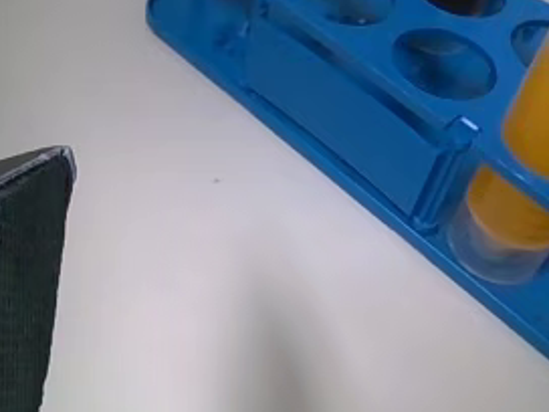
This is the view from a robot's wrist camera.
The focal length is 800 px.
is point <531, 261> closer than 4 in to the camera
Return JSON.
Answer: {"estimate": false}
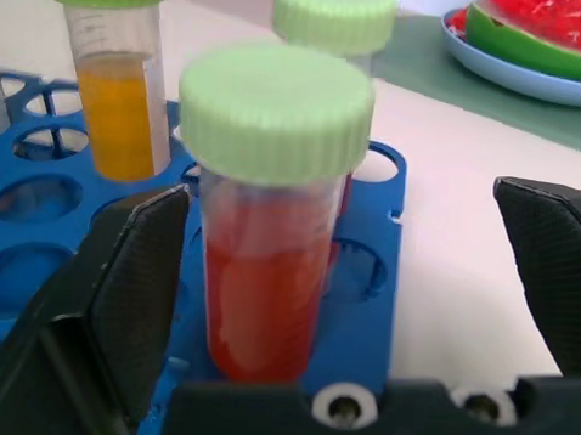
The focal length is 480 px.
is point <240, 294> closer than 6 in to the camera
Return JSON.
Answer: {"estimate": true}
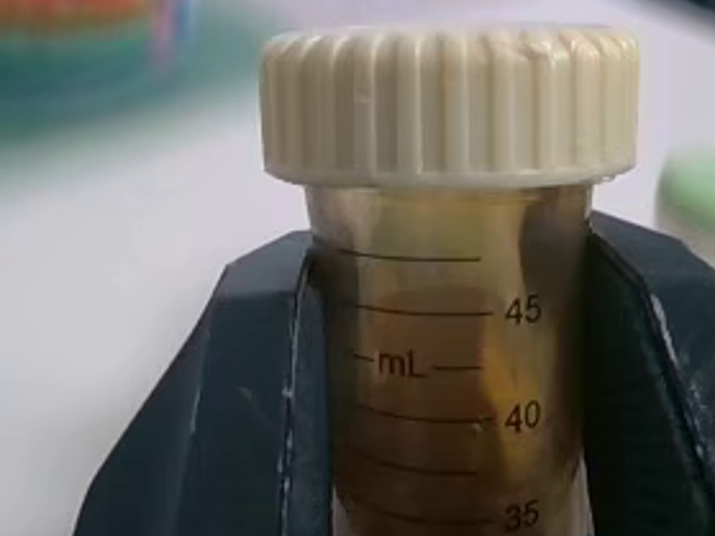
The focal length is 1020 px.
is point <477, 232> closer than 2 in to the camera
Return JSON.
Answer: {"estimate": false}
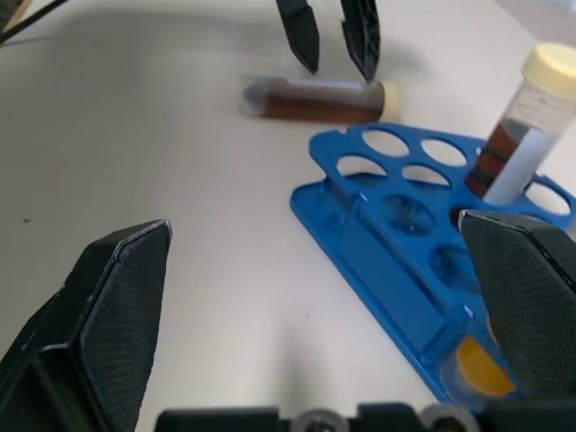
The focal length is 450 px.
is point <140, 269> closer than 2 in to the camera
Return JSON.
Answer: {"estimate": false}
